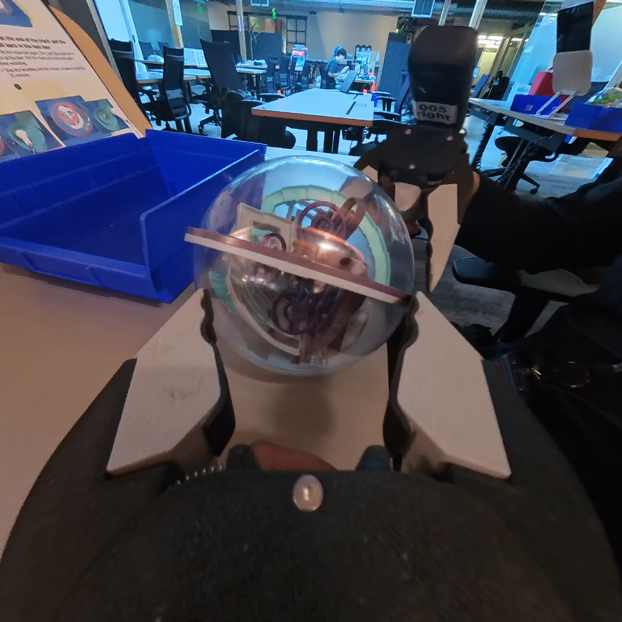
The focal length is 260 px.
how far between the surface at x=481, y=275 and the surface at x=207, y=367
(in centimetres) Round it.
53
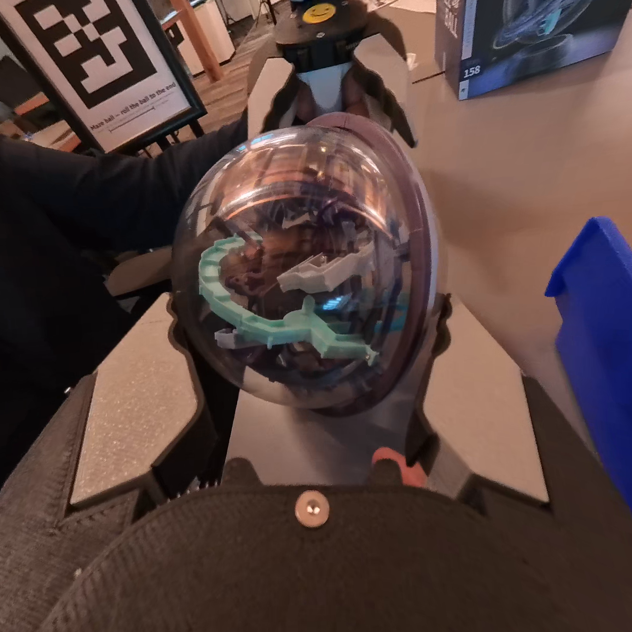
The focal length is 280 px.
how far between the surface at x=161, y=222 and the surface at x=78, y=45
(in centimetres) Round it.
42
